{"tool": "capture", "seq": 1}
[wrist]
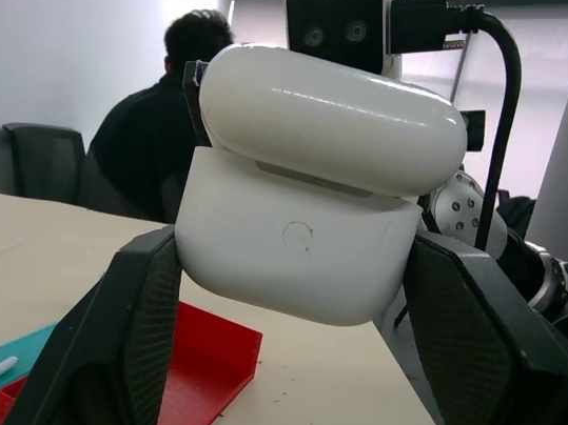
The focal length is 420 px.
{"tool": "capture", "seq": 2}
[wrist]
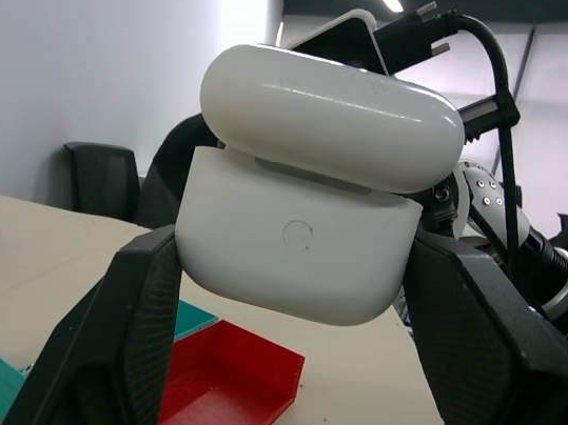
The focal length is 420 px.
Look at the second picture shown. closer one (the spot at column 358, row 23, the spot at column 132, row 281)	The spot at column 132, row 281.
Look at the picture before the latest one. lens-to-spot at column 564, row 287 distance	285 millimetres.
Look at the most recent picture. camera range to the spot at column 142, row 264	76 millimetres.
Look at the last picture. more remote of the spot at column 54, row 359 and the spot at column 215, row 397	The spot at column 215, row 397.
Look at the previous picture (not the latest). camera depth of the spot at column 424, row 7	159 millimetres.
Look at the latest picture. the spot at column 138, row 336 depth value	65 millimetres.
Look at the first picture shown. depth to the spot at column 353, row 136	76 millimetres.
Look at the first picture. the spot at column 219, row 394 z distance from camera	300 millimetres.
